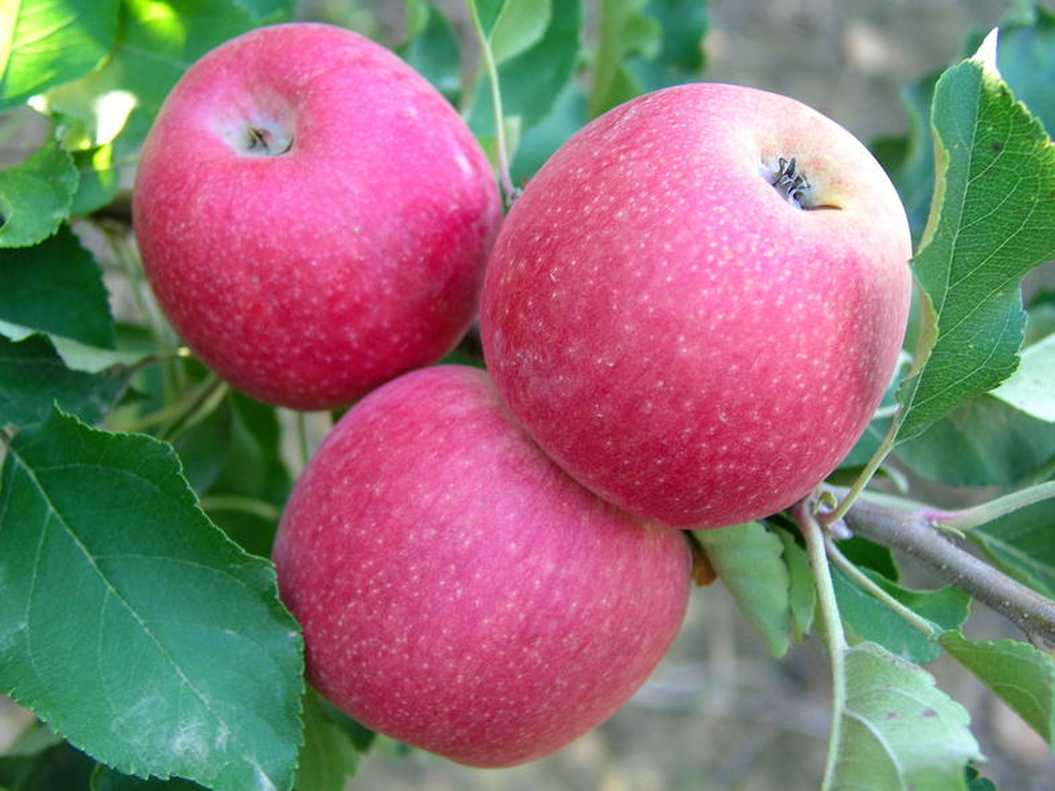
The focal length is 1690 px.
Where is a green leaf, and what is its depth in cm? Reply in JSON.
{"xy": [890, 622], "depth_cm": 32.7}
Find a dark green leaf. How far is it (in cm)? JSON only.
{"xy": [755, 578], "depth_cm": 32.9}
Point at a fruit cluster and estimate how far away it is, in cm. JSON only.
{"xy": [584, 390], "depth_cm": 28.8}
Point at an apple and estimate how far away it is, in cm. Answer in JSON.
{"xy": [698, 301], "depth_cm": 27.5}
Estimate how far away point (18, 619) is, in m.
0.300
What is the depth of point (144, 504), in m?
0.307
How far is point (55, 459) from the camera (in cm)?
31.7
